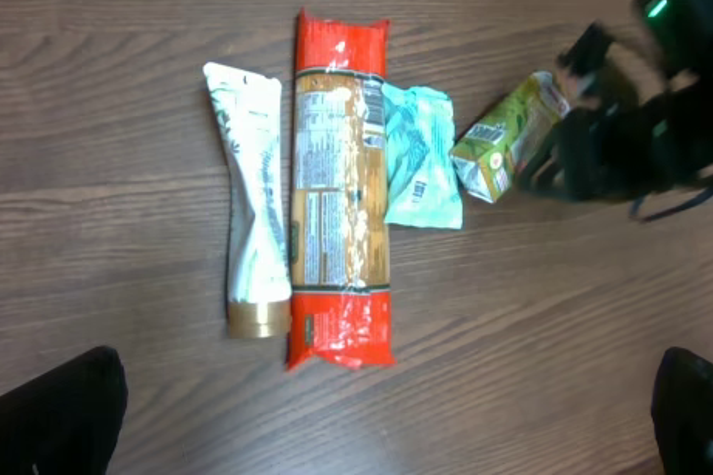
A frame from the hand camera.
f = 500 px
- the white tube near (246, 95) observed depth: 40 cm
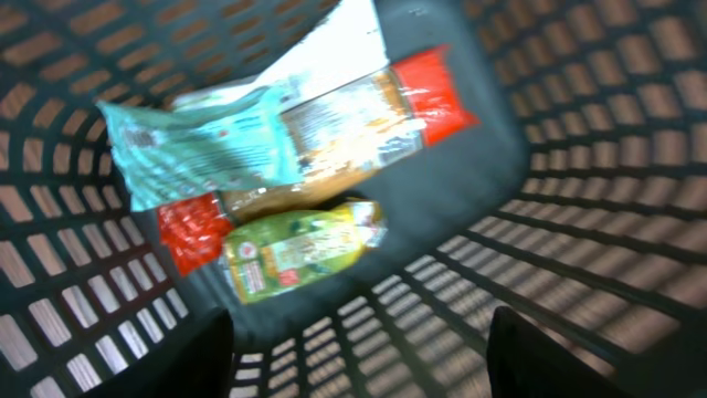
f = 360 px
- the green packet near (295, 247) observed depth: 29 cm
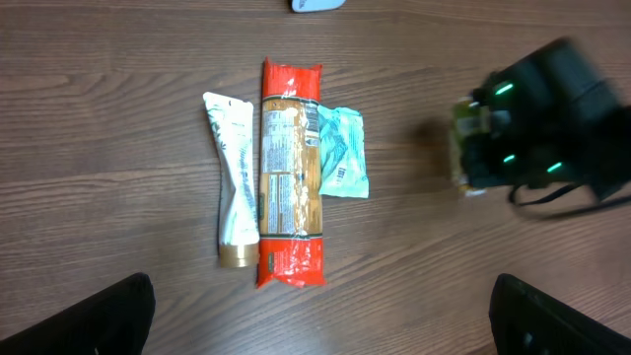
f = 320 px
- the orange pasta bag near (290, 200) observed depth: 41 cm
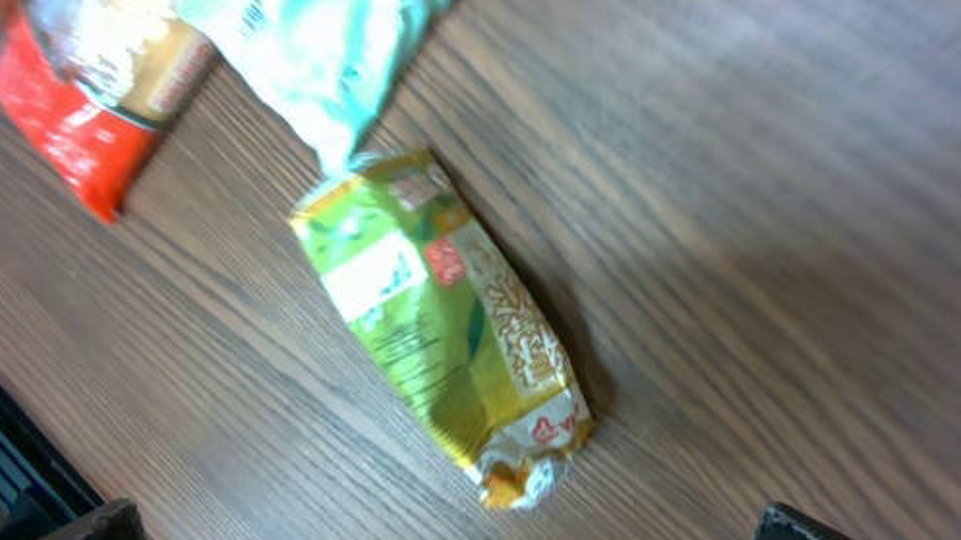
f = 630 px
- the packet near (443, 318) observed depth: 22 cm
